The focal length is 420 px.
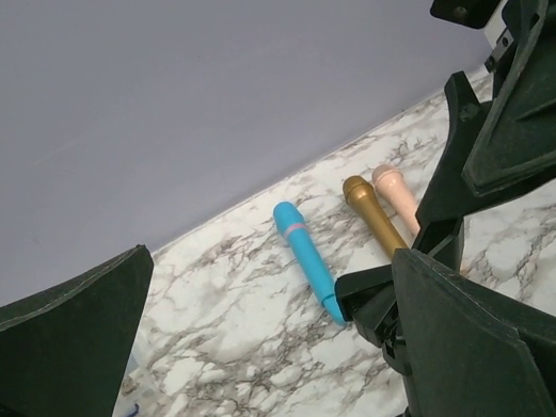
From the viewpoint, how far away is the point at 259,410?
495mm

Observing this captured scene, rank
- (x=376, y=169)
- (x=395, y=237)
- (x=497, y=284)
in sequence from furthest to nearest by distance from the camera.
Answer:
(x=376, y=169)
(x=395, y=237)
(x=497, y=284)

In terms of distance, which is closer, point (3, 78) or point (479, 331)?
point (479, 331)

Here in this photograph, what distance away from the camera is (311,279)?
1.901 ft

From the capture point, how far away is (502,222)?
0.59 meters

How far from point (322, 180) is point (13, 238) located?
19.90 inches

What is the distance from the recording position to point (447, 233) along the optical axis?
21.7cm

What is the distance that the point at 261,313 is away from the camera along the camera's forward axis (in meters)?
0.59

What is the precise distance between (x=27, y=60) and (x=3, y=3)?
0.211 ft

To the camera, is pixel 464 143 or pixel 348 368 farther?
pixel 348 368

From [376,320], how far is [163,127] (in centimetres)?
53.3

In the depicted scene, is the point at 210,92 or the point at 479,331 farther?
the point at 210,92

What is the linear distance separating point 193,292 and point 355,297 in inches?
19.02

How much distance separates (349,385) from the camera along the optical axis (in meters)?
0.48

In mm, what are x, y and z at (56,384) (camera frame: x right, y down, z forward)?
(-48, 38, 92)

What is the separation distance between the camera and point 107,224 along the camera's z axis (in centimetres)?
69.1

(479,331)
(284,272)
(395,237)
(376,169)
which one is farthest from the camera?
(376,169)

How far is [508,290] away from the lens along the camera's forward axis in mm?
512

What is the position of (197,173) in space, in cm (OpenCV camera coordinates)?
(-13.6, -6.0, 71.9)

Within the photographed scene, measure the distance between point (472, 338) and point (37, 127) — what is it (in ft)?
2.05

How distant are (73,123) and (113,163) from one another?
0.08 metres

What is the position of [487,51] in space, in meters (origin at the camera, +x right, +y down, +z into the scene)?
(0.455, -0.341, 0.885)

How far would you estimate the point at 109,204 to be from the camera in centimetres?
67.5
